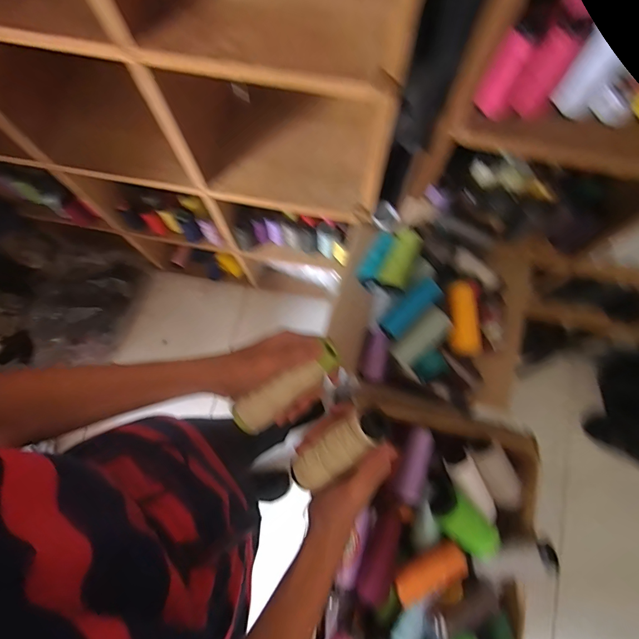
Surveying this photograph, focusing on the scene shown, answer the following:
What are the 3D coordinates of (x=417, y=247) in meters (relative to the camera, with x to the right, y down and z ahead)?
(0.169, -0.123, 0.672)

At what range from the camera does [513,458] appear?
1.908ft

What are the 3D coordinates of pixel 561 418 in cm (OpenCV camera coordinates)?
(83.3, 34.1, 134.2)

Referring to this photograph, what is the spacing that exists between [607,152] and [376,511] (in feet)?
1.95

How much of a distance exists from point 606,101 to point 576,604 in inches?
61.75

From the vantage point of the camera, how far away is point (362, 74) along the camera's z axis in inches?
19.71

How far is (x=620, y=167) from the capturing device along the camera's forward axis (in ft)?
1.74

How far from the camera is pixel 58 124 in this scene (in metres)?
0.82

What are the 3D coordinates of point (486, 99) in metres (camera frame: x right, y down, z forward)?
(0.208, -0.274, 0.486)

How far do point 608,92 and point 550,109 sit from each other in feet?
0.20

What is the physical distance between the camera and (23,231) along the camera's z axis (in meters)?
1.20

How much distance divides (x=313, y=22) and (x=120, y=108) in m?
0.50

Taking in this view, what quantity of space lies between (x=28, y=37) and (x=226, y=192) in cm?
37.1

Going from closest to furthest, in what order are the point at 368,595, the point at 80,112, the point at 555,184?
the point at 368,595 < the point at 555,184 < the point at 80,112

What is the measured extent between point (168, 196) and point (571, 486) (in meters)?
1.55

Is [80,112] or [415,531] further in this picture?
[80,112]

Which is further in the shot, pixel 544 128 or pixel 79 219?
pixel 79 219

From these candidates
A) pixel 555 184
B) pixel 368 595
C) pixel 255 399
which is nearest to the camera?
pixel 255 399

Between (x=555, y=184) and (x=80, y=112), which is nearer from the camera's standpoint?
(x=555, y=184)

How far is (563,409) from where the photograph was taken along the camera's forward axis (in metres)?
1.34

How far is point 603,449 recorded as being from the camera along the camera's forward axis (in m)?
1.29

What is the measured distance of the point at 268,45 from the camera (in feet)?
1.63

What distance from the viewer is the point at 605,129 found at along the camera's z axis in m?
0.50
